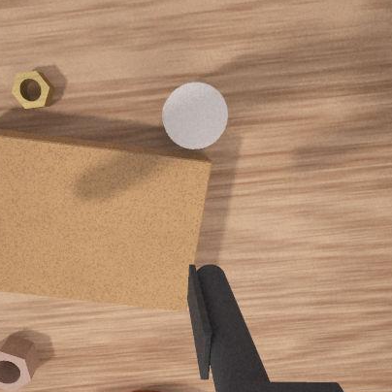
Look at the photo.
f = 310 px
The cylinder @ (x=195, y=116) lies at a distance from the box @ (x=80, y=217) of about three inches.
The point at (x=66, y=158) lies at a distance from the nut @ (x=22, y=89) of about two inches.
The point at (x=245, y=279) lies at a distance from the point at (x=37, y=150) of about six inches.
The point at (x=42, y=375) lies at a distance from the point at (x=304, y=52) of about eleven inches.
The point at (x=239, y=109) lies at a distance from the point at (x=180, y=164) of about two inches.
